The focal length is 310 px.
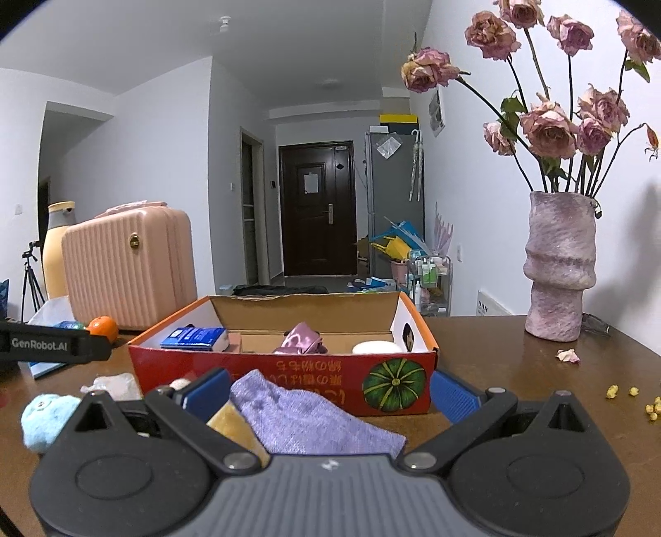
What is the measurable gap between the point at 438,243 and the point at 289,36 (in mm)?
2371

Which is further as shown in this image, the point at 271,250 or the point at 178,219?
the point at 271,250

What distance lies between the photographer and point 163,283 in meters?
0.499

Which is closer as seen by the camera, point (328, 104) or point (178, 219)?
point (178, 219)

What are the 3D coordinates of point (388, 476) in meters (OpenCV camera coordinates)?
(0.011, 0.034, 0.051)

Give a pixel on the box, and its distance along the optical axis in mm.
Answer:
[285,372], 275 mm

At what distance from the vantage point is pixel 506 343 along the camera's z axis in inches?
16.90

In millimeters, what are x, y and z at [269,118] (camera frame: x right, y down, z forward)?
(-952, -2781, 4105)

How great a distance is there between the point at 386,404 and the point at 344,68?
3.781 metres

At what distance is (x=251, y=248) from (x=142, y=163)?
5.931ft

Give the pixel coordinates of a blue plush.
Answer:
[46,417]

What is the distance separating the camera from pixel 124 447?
1.99 inches

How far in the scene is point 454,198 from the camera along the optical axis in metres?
1.769

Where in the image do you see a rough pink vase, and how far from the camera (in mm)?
(560,264), 374 mm

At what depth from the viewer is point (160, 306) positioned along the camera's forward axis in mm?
497

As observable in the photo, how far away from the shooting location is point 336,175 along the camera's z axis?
4.543 m

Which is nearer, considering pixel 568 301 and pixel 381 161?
pixel 568 301

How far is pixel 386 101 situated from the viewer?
3181 millimetres

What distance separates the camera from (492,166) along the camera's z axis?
1109 mm

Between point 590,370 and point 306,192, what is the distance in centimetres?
476.1

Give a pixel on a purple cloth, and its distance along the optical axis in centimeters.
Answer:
(310, 417), 22.3 centimeters
